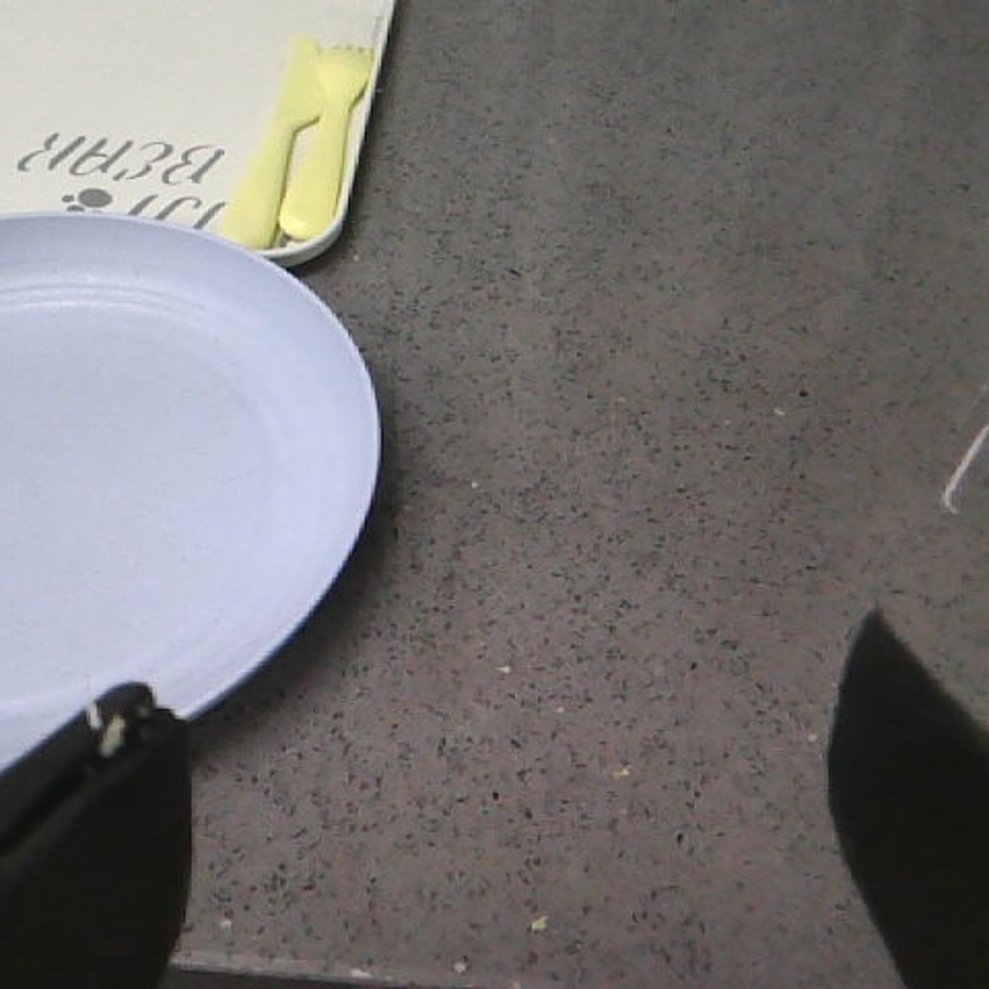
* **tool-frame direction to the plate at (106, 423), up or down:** down
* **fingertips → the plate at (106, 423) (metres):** 0.28
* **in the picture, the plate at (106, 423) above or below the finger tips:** above
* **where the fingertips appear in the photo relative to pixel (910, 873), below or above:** above
